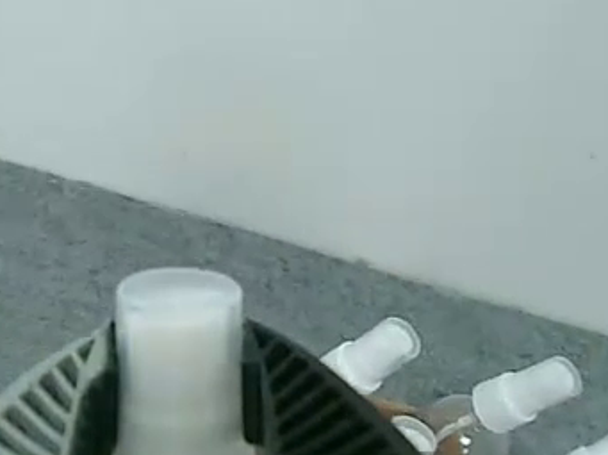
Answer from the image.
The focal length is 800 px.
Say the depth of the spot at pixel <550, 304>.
58.7 centimetres from the camera.

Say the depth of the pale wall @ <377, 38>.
44.3 centimetres from the camera.

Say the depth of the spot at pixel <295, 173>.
49.5 centimetres from the camera.

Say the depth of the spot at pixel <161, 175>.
48.8 centimetres from the camera.

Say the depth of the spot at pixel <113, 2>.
41.8 centimetres from the camera.

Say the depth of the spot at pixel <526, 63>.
46.0 centimetres from the camera.

